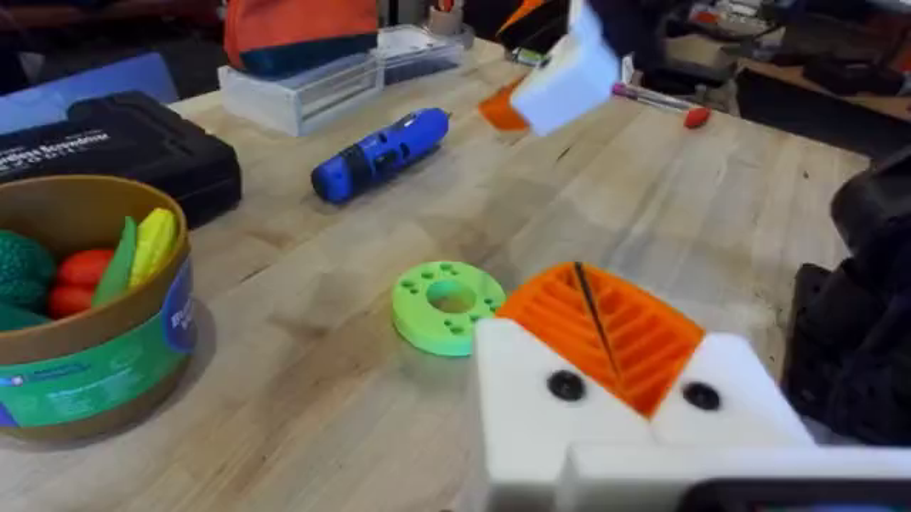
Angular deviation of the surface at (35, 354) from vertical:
5°
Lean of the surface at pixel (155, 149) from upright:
89°
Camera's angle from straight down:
52°
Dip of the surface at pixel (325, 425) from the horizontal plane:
0°
